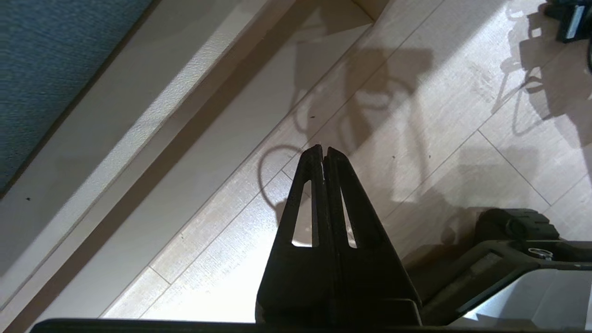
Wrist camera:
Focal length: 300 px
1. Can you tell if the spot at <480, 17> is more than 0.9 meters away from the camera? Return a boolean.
false
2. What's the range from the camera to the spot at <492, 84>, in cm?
approx. 51.0 centimeters
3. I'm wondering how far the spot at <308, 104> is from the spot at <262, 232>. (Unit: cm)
approx. 24.5 centimeters
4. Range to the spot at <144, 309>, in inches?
approx. 22.7 inches
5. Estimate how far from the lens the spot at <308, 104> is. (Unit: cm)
approx. 52.3 centimeters
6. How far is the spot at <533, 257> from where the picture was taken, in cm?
approx. 31.1 centimeters
